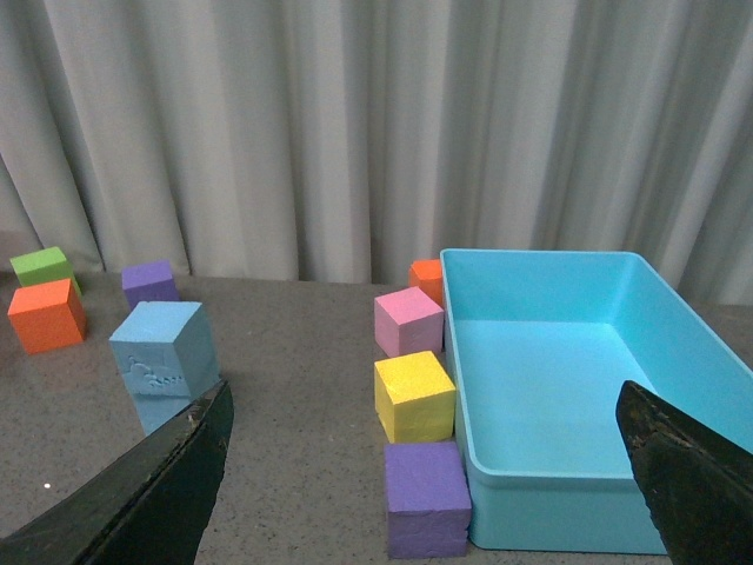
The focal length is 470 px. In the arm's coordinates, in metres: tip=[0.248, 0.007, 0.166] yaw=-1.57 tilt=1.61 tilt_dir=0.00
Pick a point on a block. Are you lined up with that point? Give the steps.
Block: at (427, 494)
Where the gripper would land if it went straight down: below the picture
Gap right in the picture ~ 0.021 m
Gap up in the picture ~ 0.147 m
Picture right, in the arm's axes = (cos(yaw), sin(yaw)) = (cos(-1.57), sin(-1.57)) = (0.001, -1.000)
Picture up, in the arm's axes = (-sin(yaw), cos(yaw)) = (1.000, 0.001)
Move = gap right * picture right + gap up * picture up = 0.021 * (0.001, -1.000) + 0.147 * (1.000, 0.001) = (0.147, -0.021) m
Target = tip + move = (0.248, 0.007) + (0.147, -0.021) = (0.395, -0.014) m
Length of the move = sqrt(0.147**2 + (-0.021)**2) = 0.148 m
Lined up (within 0.02 m)? 0.148 >= 0.02, so no
